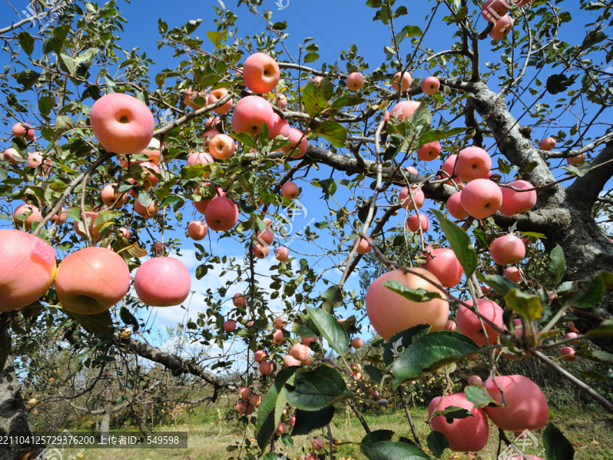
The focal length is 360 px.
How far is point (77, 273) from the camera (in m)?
0.487
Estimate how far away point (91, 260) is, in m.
0.491
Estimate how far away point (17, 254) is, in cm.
47.6
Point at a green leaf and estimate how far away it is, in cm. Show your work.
Location: (432, 355)
Endpoints: (394, 371), (470, 339)
Apparent span = √((470 − 394)² + (371 − 339)²) = 82 px
Actual span ≈ 7.5 cm
Distance from the camera = focal length × actual span ÷ apparent span = 360 × 7.5 ÷ 82 = 32.9 cm
